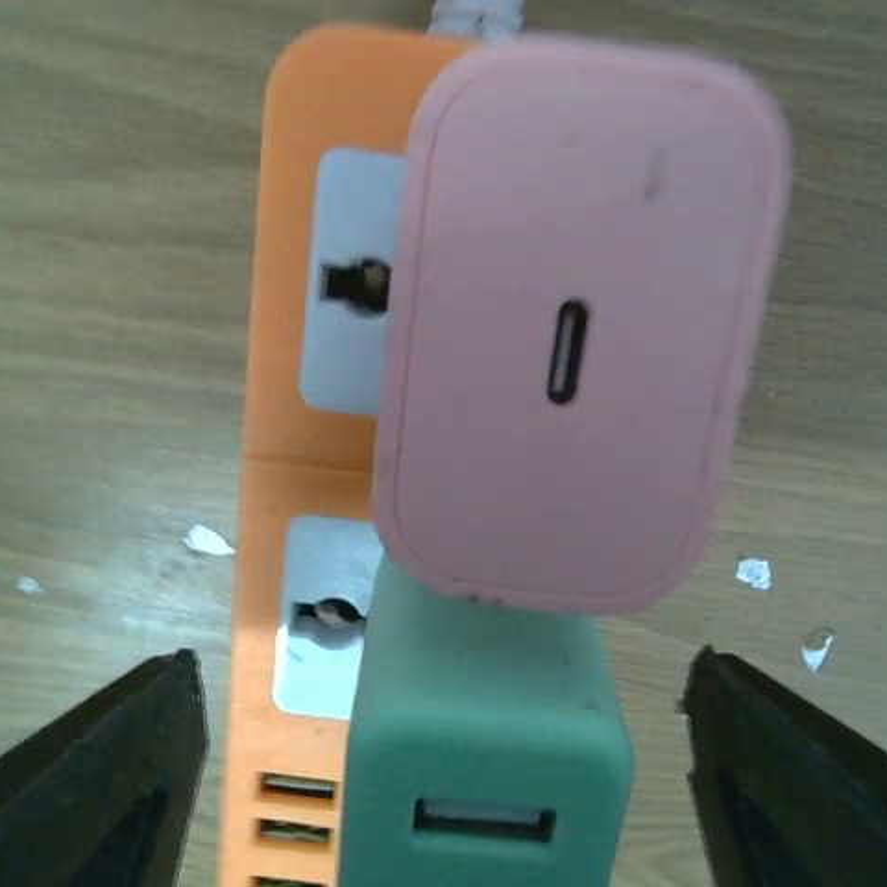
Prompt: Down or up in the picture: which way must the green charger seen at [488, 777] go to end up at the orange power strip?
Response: Up

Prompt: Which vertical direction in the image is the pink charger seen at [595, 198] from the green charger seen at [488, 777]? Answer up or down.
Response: Up

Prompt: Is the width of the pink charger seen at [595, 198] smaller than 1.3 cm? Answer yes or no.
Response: No

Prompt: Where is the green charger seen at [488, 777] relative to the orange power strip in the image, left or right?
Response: Right

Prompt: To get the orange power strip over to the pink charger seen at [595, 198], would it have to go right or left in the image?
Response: Right

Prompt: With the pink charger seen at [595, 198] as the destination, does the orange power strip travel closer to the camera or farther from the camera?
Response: Closer

